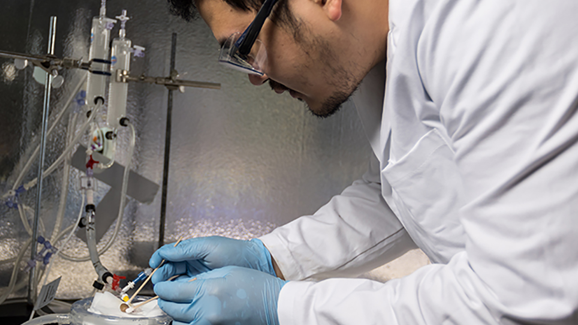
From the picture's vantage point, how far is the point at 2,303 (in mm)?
2036

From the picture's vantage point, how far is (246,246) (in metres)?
1.34

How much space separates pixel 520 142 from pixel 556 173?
0.05m

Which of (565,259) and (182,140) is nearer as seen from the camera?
(565,259)

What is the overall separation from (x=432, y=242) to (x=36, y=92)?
1.81m

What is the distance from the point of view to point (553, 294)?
642 millimetres

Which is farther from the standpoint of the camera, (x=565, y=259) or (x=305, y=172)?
(x=305, y=172)

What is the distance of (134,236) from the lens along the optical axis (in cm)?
238

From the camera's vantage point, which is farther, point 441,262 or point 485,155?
point 441,262

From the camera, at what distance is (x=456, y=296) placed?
73 cm

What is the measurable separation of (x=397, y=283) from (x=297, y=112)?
75.0 inches

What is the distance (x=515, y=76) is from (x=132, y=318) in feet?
2.67

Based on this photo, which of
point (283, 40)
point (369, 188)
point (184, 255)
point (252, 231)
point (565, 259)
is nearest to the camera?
point (565, 259)

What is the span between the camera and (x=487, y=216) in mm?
682

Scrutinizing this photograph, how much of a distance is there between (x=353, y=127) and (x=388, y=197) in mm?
1638

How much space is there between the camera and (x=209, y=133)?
2.50 metres

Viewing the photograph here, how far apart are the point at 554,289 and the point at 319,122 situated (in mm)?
2130

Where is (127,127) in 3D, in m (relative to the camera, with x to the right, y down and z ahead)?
(-0.73, -0.16, 2.32)

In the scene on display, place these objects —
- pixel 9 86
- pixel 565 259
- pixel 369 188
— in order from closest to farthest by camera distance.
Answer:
pixel 565 259 → pixel 369 188 → pixel 9 86

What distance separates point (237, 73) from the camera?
257cm

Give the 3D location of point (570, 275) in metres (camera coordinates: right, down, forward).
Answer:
(0.33, 0.14, 0.63)

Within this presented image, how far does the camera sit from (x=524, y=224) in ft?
2.11

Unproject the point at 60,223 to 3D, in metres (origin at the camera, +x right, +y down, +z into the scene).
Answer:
(-0.96, 0.26, 2.13)
